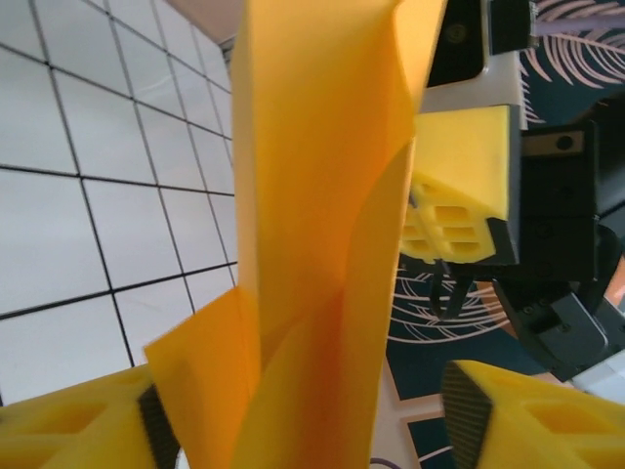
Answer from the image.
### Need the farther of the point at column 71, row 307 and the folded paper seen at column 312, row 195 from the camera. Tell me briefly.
That's the point at column 71, row 307.

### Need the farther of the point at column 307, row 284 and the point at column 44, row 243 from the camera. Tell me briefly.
That's the point at column 44, row 243.

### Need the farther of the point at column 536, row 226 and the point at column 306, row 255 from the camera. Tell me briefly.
That's the point at column 536, row 226.

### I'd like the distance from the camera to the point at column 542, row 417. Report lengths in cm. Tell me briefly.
Looks like 7.0 cm.

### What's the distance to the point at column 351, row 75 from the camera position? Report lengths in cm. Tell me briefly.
The depth is 8.3 cm.

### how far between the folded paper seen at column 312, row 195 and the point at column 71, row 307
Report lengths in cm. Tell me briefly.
It's about 27.0 cm.

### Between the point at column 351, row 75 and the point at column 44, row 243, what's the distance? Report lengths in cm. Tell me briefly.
About 27.9 cm apart.

